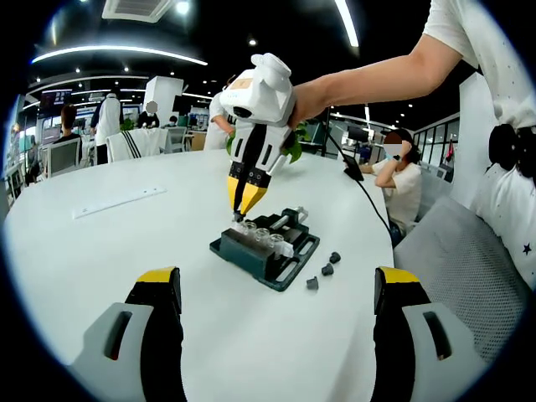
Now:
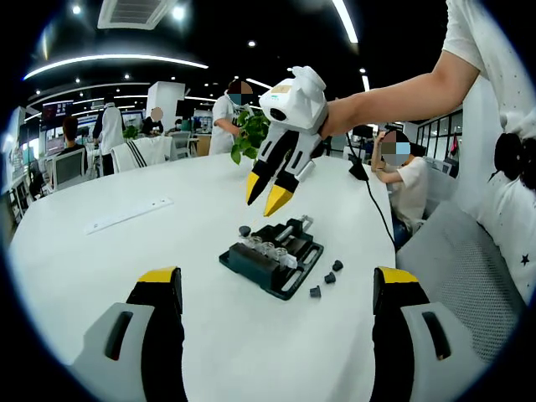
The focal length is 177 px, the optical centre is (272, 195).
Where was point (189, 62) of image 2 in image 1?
[189, 58]
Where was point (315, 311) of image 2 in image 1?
[312, 303]
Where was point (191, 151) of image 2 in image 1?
[186, 146]
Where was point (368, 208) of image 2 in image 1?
[364, 204]
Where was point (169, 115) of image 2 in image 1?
[165, 110]
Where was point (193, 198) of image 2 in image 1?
[186, 187]
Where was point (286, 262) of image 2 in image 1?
[282, 250]
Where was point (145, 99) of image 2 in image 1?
[143, 93]
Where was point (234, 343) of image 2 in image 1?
[223, 336]
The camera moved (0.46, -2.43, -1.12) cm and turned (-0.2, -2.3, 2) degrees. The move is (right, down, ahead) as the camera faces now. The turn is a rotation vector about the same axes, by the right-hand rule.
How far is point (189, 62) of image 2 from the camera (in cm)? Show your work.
In image 1: (189, 58)
Lens distortion: too large to triangulate
Estimated depth ~ 307.4 cm
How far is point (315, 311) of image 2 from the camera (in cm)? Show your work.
In image 1: (312, 303)
Lens distortion: too large to triangulate
Estimated depth ~ 19.8 cm
